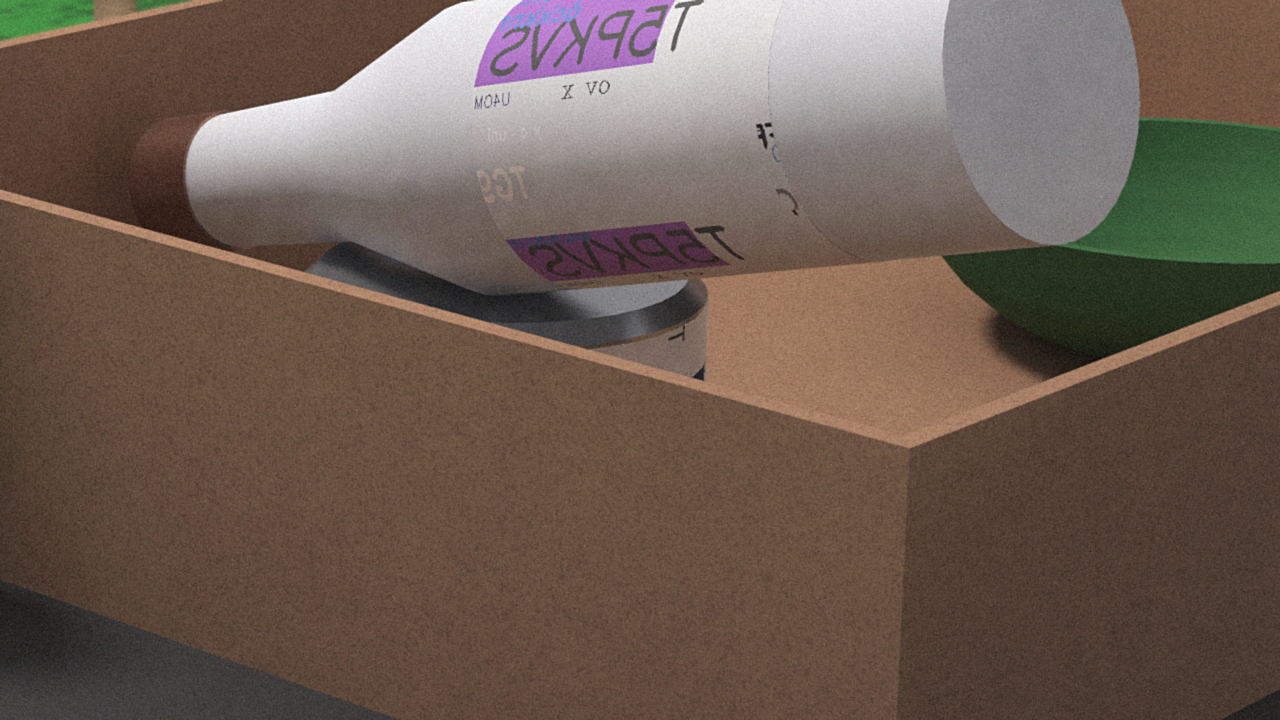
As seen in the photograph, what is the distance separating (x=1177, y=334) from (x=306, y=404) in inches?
5.97

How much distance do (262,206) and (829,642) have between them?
248mm

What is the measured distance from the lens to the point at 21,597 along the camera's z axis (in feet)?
2.659

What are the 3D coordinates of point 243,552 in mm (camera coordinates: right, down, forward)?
(-71, 34, 774)

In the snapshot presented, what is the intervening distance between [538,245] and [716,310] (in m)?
0.159

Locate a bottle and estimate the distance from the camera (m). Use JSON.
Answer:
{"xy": [676, 141], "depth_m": 0.802}

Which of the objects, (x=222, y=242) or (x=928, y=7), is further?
(x=222, y=242)

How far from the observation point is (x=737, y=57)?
0.793 metres

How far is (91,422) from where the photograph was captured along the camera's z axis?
79.3 cm

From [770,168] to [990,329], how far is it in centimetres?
20.4

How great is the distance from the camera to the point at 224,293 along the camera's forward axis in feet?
2.504

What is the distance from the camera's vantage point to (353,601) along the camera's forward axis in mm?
759

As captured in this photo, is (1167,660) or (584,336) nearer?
(1167,660)

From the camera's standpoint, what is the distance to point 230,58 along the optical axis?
0.965 m

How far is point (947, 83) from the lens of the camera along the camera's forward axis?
0.761m

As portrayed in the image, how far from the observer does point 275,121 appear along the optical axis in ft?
2.949

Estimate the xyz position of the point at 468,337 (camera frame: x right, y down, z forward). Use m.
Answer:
(-0.029, -0.004, 0.728)

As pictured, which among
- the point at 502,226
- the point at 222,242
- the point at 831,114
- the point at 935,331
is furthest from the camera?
the point at 935,331
